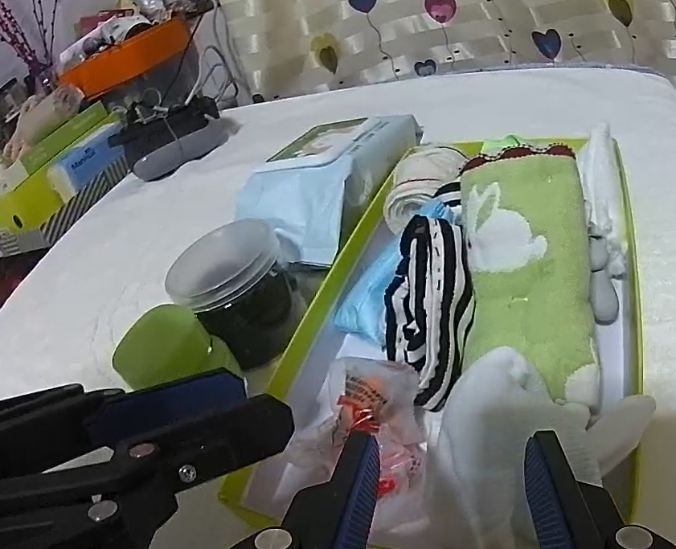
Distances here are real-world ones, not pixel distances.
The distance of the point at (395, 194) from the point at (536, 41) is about 52.9 centimetres.
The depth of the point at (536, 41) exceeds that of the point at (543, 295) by 46.5 centimetres.
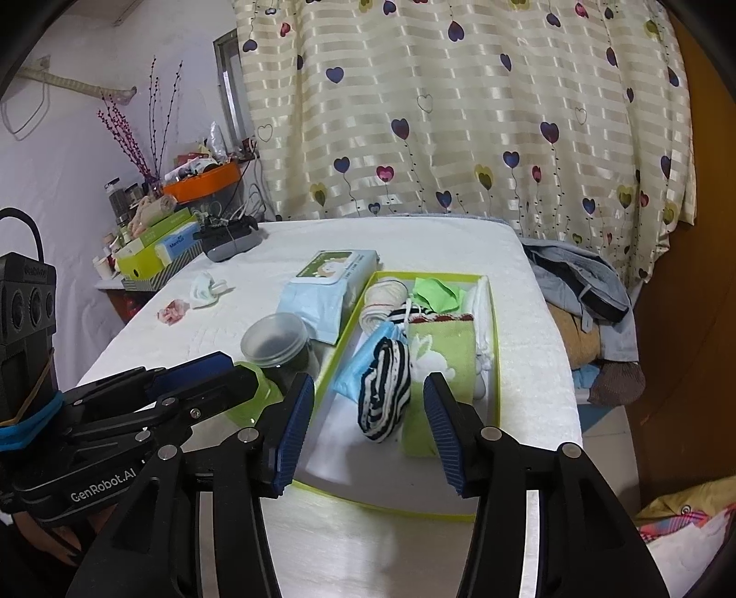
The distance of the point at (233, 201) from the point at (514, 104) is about 95.8 centimetres.
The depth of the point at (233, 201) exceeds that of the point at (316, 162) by 19.1 centimetres.
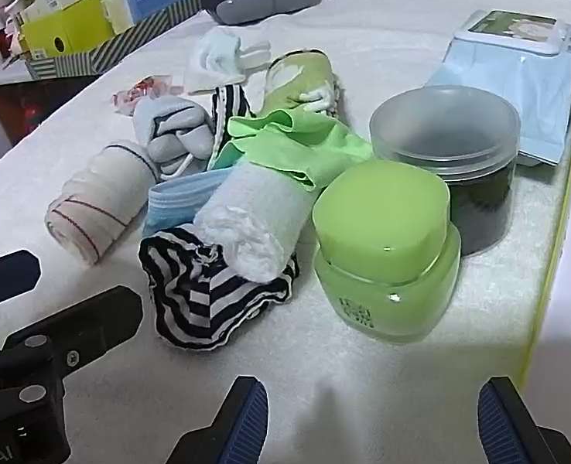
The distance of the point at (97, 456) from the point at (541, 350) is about 19.6 centimetres.
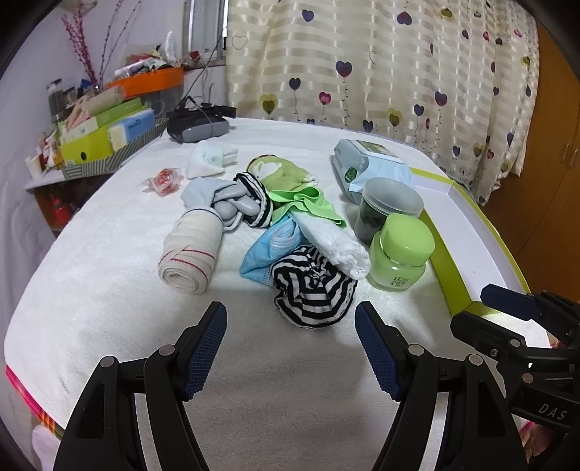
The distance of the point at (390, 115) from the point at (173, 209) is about 81.7 centimetres.
